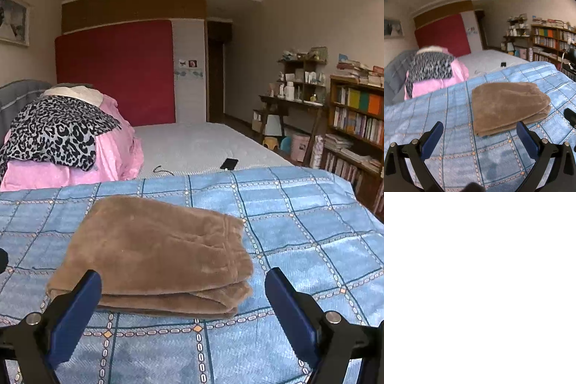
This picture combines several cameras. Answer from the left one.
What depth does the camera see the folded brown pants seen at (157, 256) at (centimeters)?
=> 31 centimetres
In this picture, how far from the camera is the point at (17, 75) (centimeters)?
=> 166 centimetres
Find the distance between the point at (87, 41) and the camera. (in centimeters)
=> 267 centimetres
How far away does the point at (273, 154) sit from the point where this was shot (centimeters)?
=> 163 centimetres
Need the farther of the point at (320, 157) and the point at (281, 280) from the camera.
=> the point at (320, 157)
